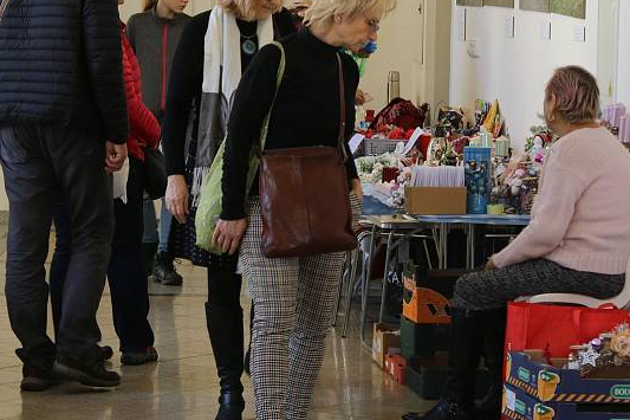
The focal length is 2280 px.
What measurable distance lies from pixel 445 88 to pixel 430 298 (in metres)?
6.11

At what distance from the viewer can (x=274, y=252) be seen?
6.82 metres

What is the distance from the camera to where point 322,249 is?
6.88 meters

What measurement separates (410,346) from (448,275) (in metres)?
0.33

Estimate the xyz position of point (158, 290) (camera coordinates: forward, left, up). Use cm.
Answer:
(1232, 84, -43)

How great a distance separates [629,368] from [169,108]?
1808 millimetres

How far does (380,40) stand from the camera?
55.7ft

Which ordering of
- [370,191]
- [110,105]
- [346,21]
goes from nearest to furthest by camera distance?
1. [346,21]
2. [110,105]
3. [370,191]

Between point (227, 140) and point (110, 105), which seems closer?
point (227, 140)

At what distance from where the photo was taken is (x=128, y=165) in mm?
9011

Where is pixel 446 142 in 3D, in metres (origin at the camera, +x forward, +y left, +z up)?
(10.71, -0.62, 0.32)

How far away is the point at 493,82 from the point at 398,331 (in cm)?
314

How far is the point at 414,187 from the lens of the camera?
9241mm

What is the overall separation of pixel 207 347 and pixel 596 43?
2180 millimetres

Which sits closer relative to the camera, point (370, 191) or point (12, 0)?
point (12, 0)

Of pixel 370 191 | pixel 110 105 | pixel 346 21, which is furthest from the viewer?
pixel 370 191

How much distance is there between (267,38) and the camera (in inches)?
306

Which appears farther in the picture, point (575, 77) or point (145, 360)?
point (145, 360)

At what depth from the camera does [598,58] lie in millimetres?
9529

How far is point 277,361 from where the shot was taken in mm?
6971

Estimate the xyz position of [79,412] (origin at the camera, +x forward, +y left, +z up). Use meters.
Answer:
(8.30, 0.86, -0.74)

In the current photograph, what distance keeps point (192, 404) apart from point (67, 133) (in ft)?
3.66

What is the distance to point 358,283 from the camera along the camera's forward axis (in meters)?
11.8
